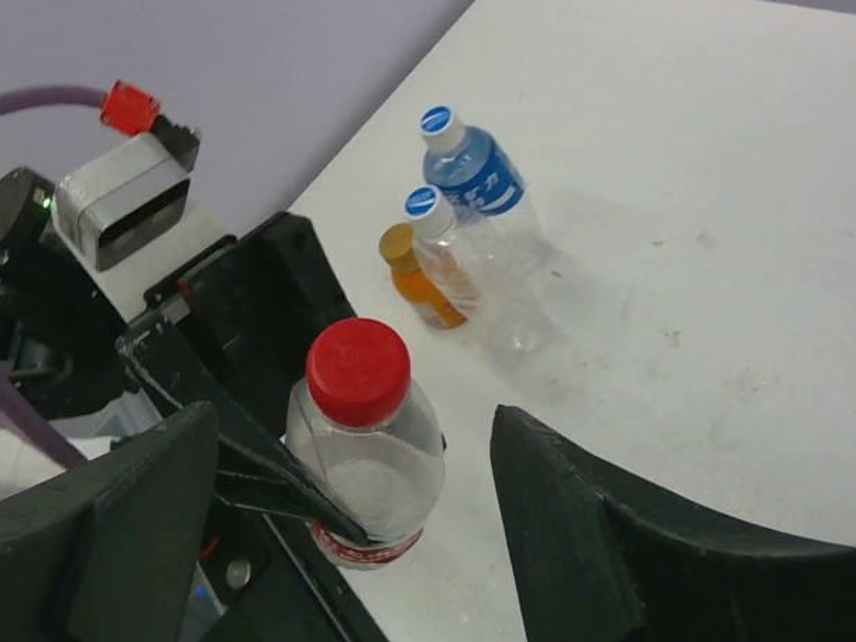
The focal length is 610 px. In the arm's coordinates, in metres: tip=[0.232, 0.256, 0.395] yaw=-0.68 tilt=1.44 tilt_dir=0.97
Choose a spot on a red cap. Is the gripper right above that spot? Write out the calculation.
Red cap: at (358, 360)
Going straight down, the gripper lands at: (626, 607)
Gap right in the image: about -0.012 m
Gap up in the image: about 0.029 m
Image right, in the arm's axes = (cos(yaw), sin(yaw)) = (cos(-0.68), sin(-0.68)) = (0.778, -0.629)
Image up, in the arm's axes = (-sin(yaw), cos(yaw)) = (0.629, 0.778)
Move = gap right * image right + gap up * image up = -0.012 * (0.778, -0.629) + 0.029 * (0.629, 0.778) = (0.009, 0.030) m
Target = tip + move = (0.232, 0.256) + (0.009, 0.030) = (0.241, 0.286) m
Length of the move = sqrt(0.009^2 + 0.030^2) = 0.031 m
Lined up (within 0.02 m)? 0.031 >= 0.02, so no
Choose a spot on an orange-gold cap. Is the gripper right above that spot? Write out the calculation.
Orange-gold cap: at (396, 246)
Going straight down, the gripper lands at: (626, 607)
Gap right in the image: about -0.117 m
Gap up in the image: about 0.296 m
Image right, in the arm's axes = (cos(yaw), sin(yaw)) = (cos(-0.68), sin(-0.68)) = (0.778, -0.629)
Image up, in the arm's axes = (-sin(yaw), cos(yaw)) = (0.629, 0.778)
Move = gap right * image right + gap up * image up = -0.117 * (0.778, -0.629) + 0.296 * (0.629, 0.778) = (0.095, 0.304) m
Target = tip + move = (0.232, 0.256) + (0.095, 0.304) = (0.327, 0.560) m
Length of the move = sqrt(0.095^2 + 0.304^2) = 0.318 m
Lined up (within 0.02 m)? 0.318 >= 0.02, so no
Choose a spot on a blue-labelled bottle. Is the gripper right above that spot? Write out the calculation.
Blue-labelled bottle: at (471, 170)
Going straight down, the gripper lands at: (626, 607)
Gap right in the image: about -0.027 m
Gap up in the image: about 0.302 m
Image right, in the arm's axes = (cos(yaw), sin(yaw)) = (cos(-0.68), sin(-0.68)) = (0.778, -0.629)
Image up, in the arm's axes = (-sin(yaw), cos(yaw)) = (0.629, 0.778)
Move = gap right * image right + gap up * image up = -0.027 * (0.778, -0.629) + 0.302 * (0.629, 0.778) = (0.169, 0.252) m
Target = tip + move = (0.232, 0.256) + (0.169, 0.252) = (0.401, 0.508) m
Length of the move = sqrt(0.169^2 + 0.252^2) = 0.303 m
Lined up (within 0.02 m)? 0.303 >= 0.02, so no
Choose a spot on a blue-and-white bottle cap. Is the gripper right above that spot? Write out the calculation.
Blue-and-white bottle cap: at (442, 127)
Going straight down, the gripper lands at: (626, 607)
Gap right in the image: about -0.033 m
Gap up in the image: about 0.309 m
Image right, in the arm's axes = (cos(yaw), sin(yaw)) = (cos(-0.68), sin(-0.68)) = (0.778, -0.629)
Image up, in the arm's axes = (-sin(yaw), cos(yaw)) = (0.629, 0.778)
Move = gap right * image right + gap up * image up = -0.033 * (0.778, -0.629) + 0.309 * (0.629, 0.778) = (0.169, 0.261) m
Target = tip + move = (0.232, 0.256) + (0.169, 0.261) = (0.401, 0.517) m
Length of the move = sqrt(0.169^2 + 0.261^2) = 0.311 m
Lined up (within 0.02 m)? 0.311 >= 0.02, so no
